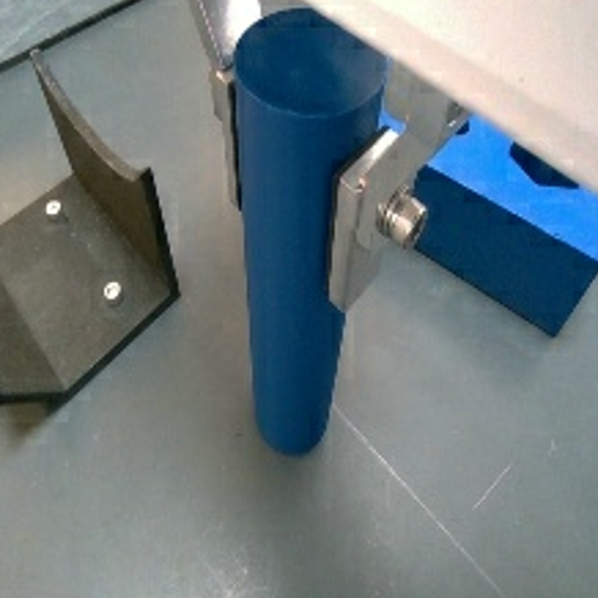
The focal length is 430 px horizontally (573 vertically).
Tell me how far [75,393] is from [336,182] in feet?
0.611

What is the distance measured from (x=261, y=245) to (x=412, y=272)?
16.5 cm

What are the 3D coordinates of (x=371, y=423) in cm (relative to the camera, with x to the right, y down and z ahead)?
(3.8, 4.9, 22.6)

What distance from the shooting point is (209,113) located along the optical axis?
1.140ft

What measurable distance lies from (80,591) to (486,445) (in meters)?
0.202

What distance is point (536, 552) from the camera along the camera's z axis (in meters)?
0.199

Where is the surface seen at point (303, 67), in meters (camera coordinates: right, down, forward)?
(0.001, -0.045, 0.111)

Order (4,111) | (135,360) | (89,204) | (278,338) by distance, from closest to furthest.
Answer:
(278,338) < (135,360) < (89,204) < (4,111)

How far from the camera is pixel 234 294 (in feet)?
0.864

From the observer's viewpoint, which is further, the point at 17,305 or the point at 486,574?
the point at 17,305

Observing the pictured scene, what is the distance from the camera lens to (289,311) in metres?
0.144

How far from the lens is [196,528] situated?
0.651 ft

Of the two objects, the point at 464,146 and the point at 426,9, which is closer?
the point at 426,9

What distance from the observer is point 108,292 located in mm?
247

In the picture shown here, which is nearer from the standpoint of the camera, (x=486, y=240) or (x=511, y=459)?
(x=511, y=459)

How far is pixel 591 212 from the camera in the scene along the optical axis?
233mm

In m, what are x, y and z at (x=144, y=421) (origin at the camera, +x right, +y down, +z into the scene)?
(-0.082, 0.049, 0.223)

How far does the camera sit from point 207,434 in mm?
220

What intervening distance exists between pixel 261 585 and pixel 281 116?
0.510 ft

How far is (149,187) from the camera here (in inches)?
8.20

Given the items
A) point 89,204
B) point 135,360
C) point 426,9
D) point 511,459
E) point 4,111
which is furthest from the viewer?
point 4,111

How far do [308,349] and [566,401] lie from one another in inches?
6.44
